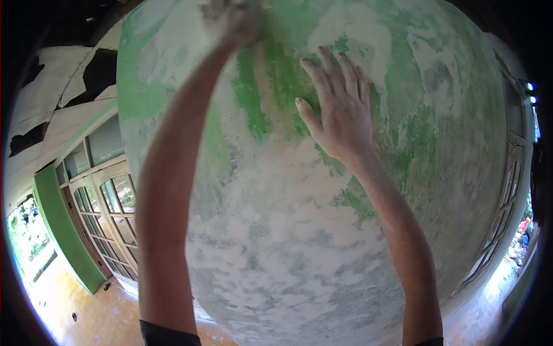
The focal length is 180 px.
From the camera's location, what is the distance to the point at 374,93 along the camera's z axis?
0.23 meters

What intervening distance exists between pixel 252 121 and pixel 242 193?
12.3 centimetres

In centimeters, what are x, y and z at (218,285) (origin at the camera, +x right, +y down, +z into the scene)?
(-15.9, 29.0, 41.4)

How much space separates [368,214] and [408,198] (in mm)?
102

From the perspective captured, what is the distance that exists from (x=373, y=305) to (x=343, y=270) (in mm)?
298

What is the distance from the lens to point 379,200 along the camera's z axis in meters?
0.22

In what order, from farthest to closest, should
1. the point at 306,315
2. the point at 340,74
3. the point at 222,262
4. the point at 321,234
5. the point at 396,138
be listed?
the point at 306,315, the point at 222,262, the point at 321,234, the point at 396,138, the point at 340,74

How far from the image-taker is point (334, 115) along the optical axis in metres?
0.22

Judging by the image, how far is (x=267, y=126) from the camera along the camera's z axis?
263 millimetres

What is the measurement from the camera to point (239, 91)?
0.803 feet

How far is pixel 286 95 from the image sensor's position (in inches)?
9.64

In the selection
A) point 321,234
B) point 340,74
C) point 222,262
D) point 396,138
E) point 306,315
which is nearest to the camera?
point 340,74

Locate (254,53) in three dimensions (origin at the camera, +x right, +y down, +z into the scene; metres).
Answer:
(-0.032, -0.200, 0.222)

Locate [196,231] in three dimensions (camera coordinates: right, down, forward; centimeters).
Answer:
(-16.8, 10.6, 34.5)

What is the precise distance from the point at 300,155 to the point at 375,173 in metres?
0.12

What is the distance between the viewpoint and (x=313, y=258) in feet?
1.15

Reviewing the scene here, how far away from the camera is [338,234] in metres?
0.33

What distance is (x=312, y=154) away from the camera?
0.902ft

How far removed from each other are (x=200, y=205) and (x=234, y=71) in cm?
24.8

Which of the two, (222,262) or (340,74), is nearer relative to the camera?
(340,74)

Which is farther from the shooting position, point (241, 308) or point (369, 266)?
point (241, 308)

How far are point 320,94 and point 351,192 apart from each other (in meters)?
0.17

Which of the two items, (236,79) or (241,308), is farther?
(241,308)
